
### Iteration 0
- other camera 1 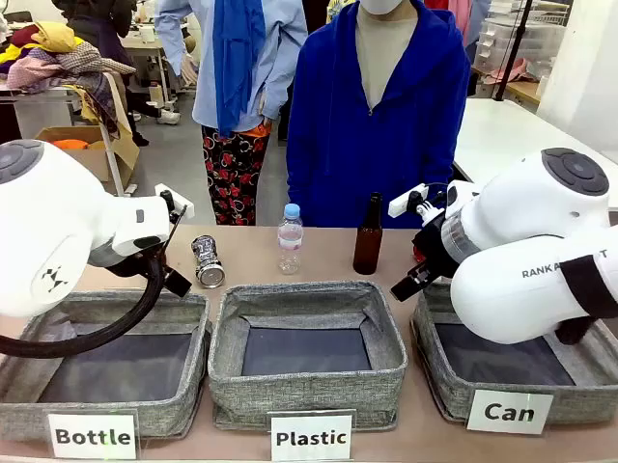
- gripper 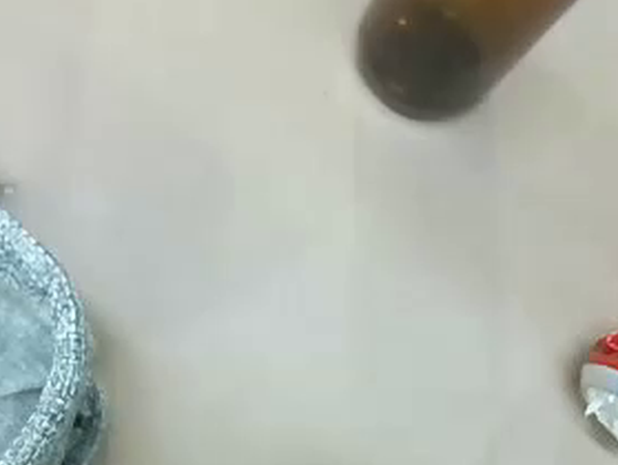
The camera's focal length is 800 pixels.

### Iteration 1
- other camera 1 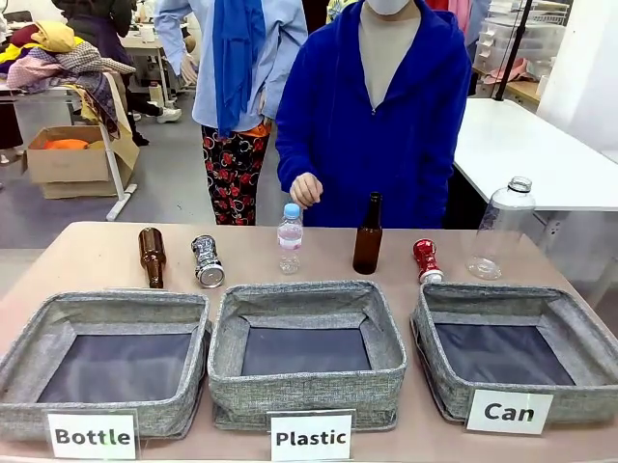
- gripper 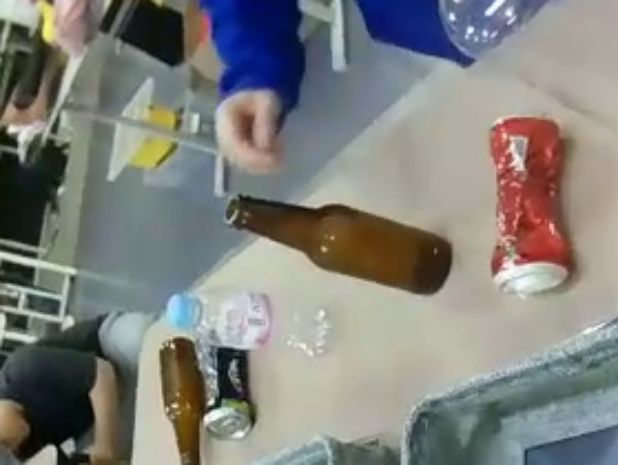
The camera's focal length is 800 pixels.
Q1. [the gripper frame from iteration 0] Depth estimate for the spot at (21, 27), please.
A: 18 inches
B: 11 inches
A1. B: 11 inches

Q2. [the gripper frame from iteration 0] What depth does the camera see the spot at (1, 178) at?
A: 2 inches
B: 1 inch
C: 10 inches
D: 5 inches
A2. C: 10 inches

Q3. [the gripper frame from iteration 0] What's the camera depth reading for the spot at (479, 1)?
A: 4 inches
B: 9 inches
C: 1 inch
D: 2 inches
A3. B: 9 inches

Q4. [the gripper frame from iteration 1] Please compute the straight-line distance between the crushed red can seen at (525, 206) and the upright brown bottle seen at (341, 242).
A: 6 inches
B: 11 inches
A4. A: 6 inches

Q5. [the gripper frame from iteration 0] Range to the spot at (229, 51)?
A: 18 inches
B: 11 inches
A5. B: 11 inches

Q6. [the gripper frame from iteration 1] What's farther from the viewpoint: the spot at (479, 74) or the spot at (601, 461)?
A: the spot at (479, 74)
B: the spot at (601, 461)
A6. A: the spot at (479, 74)

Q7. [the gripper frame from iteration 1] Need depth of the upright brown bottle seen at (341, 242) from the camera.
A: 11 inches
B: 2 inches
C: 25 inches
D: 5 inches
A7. C: 25 inches

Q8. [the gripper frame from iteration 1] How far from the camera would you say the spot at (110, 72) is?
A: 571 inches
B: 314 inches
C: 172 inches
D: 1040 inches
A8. C: 172 inches

